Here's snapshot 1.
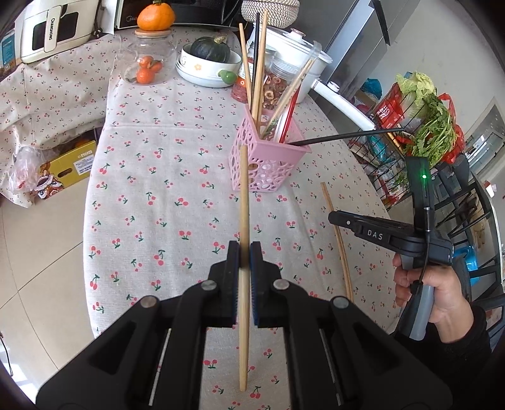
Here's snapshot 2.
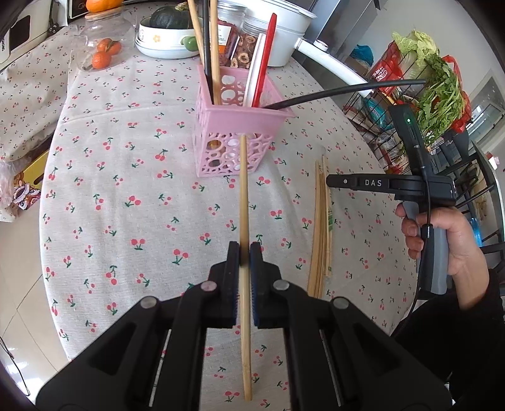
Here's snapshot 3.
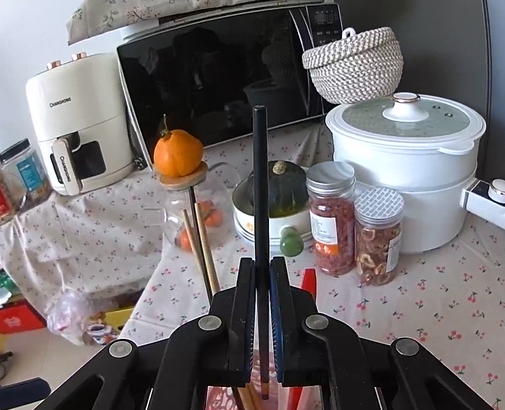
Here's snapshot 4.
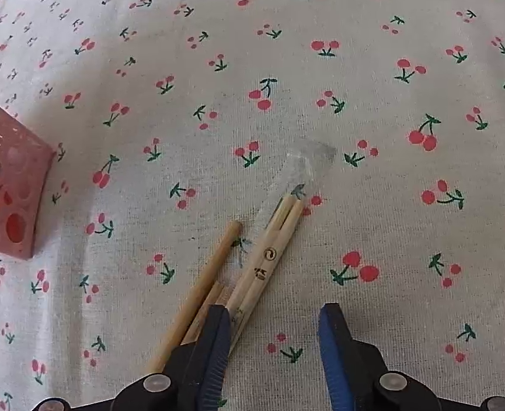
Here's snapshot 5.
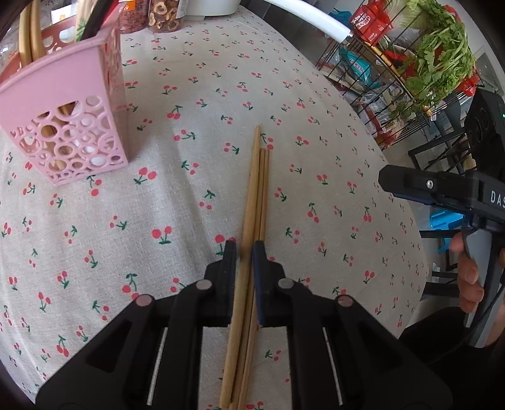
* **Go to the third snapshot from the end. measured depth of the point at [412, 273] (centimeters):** 34.5
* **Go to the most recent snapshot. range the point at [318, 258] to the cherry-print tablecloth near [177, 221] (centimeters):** 11.2
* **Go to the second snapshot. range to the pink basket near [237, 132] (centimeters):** 16.3
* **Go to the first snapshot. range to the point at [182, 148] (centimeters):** 28.4
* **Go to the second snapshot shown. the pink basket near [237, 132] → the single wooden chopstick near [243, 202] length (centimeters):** 6.5
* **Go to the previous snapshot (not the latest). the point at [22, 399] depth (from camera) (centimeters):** 14.0
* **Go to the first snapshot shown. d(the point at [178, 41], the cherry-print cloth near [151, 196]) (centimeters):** 53.7
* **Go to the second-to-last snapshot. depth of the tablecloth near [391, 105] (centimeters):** 14.6
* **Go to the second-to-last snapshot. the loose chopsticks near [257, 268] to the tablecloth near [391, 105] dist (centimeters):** 9.1
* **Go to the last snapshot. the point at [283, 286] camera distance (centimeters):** 7.6
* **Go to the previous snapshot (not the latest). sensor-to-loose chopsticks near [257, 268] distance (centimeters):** 13.2
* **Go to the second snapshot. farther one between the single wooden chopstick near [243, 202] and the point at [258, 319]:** single wooden chopstick near [243, 202]
